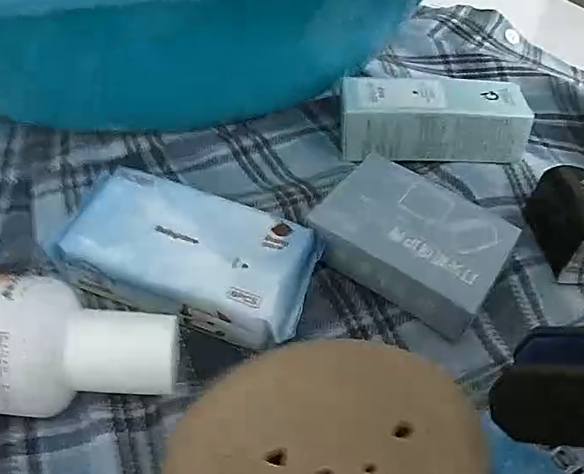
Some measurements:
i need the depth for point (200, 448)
11.5 cm
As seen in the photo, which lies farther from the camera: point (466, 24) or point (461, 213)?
point (466, 24)
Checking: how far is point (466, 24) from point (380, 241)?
25.5 cm
